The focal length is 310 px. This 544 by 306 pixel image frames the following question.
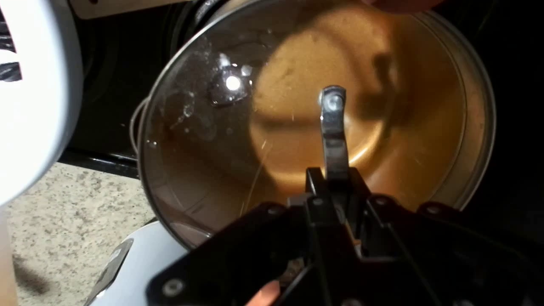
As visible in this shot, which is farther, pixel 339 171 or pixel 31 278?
pixel 31 278

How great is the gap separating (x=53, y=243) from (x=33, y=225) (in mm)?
40

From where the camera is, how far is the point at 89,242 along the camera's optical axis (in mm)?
480

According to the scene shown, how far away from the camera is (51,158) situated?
0.207 metres

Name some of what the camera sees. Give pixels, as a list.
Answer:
- glass lid (289, 98)

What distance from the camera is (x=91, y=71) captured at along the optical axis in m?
0.311

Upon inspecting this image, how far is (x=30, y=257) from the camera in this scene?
490 mm

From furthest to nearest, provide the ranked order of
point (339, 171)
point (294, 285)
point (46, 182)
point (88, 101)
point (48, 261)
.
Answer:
point (48, 261), point (46, 182), point (88, 101), point (339, 171), point (294, 285)

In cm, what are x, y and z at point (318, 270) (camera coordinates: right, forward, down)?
(1.2, 8.3, 3.1)

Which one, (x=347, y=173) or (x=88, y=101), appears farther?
(x=88, y=101)

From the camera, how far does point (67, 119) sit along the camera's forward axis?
195 millimetres

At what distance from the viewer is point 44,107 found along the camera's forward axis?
188 millimetres

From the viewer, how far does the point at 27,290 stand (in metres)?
0.523

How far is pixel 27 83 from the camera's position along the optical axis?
0.594 feet

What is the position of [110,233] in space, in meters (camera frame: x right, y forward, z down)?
(-0.248, 0.473, 0.121)

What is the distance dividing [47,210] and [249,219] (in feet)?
1.516

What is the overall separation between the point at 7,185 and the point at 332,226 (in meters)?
0.233

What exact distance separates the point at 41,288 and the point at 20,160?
0.445 m
